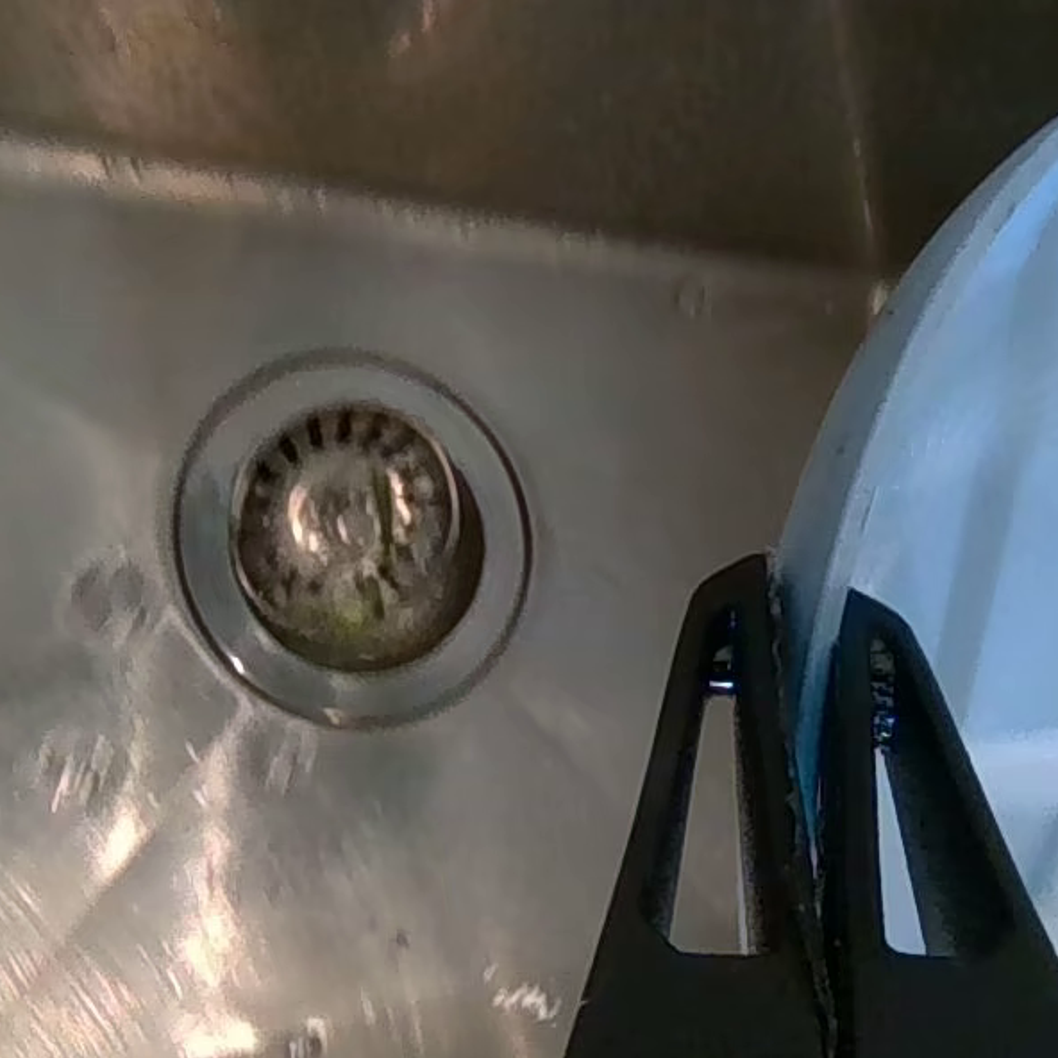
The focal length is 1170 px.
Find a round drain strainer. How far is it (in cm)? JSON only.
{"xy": [349, 494], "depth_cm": 36.0}
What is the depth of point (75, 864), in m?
0.309
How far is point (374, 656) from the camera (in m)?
0.366
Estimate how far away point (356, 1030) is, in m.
0.361
